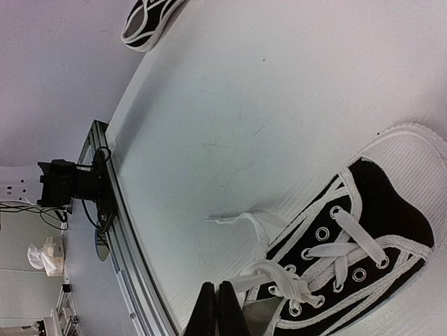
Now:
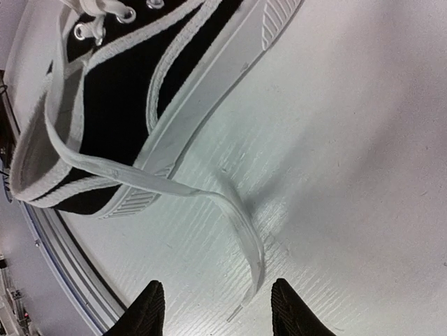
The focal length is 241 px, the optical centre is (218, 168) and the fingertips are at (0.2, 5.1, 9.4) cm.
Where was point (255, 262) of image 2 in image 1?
out of view
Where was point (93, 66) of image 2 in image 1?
[287, 328]
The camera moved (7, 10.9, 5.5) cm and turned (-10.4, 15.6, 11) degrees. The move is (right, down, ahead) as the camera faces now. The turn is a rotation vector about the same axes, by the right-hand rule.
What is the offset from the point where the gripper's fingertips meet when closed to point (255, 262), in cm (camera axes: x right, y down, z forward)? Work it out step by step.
Match in image 1: out of view, so can't triangulate
Estimated depth: about 13.6 cm
Right of the camera: about 2.2 cm
Down from the camera: about 5.6 cm
From the fingertips = (right, down, depth) - fingertips = (2.2, 5.6, 13.6) - (0.2, 5.1, 9.4) = (2.0, 0.5, 4.2) cm
Between the fingers? no
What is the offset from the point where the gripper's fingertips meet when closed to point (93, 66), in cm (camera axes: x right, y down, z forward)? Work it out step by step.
Match in image 1: (287, 328)
Lens distortion: too large to triangulate
Estimated depth: about 8.6 cm
Right of the camera: about -5.2 cm
Down from the camera: about -4.3 cm
From the fingertips = (right, down, depth) - fingertips = (-5.2, -4.3, 8.6) - (0.2, 5.1, 9.4) = (-5.4, -9.4, -0.8) cm
Between the fingers? no
